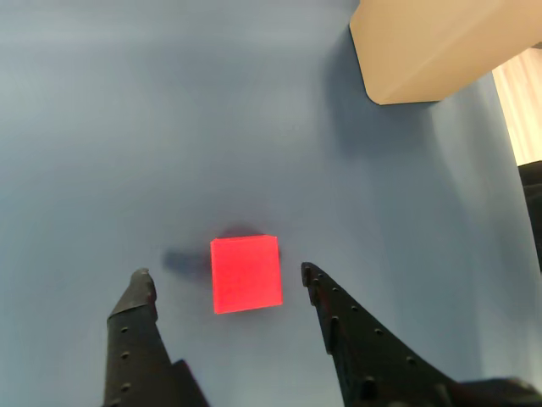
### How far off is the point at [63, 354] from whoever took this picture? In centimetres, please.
14.8 cm

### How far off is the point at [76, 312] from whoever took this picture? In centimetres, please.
15.0 cm

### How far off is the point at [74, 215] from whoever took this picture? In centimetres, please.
15.1 cm

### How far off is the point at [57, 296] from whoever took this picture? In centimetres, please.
14.9 cm

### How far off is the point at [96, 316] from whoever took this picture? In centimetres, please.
15.2 cm

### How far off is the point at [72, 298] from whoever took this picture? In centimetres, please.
15.0 cm

